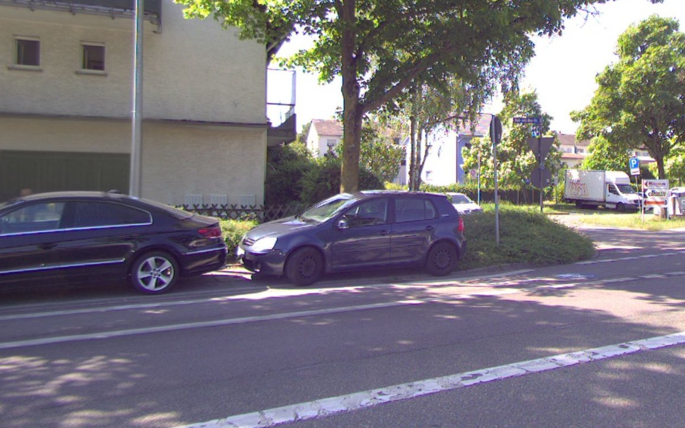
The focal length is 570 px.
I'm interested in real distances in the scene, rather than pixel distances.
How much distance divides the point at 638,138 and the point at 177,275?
26232 mm

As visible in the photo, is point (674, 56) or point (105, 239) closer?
point (105, 239)

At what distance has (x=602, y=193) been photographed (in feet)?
140

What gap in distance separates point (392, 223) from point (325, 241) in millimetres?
1257

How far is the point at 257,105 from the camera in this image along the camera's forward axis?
18.8 meters

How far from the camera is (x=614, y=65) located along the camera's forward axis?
2571cm

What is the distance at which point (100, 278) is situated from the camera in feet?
28.2

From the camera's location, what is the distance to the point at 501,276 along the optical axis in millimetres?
9587

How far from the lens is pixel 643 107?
26.4 metres

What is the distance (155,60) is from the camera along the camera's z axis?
18.0 meters

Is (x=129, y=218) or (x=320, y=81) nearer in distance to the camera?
(x=129, y=218)

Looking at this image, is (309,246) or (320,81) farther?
(320,81)

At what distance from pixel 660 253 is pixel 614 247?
6.31ft

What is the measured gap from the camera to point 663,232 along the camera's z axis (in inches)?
702

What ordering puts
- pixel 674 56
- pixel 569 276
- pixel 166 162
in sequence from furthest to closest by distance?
pixel 674 56, pixel 166 162, pixel 569 276

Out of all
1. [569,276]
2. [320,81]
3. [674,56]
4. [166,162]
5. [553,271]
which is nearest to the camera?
[569,276]

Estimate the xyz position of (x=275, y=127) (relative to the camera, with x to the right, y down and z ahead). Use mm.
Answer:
(-2224, -2851, 20020)

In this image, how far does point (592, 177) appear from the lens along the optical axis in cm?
4370

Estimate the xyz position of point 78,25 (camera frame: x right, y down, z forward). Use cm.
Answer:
(-748, -523, 1751)

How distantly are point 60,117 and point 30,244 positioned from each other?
390 inches

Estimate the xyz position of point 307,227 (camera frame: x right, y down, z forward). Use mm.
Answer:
(-542, 200, 9621)

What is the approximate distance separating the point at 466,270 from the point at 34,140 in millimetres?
13168

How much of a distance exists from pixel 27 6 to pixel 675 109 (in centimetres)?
2726
